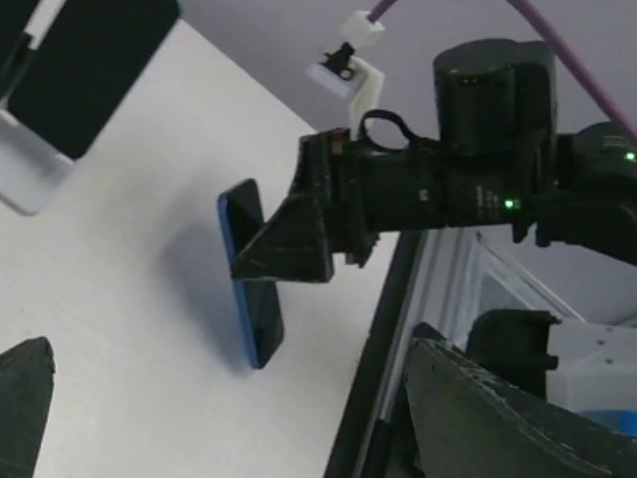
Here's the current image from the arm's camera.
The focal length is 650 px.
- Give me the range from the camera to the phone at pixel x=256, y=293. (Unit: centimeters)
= 51.1
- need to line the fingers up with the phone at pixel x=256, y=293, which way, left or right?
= right
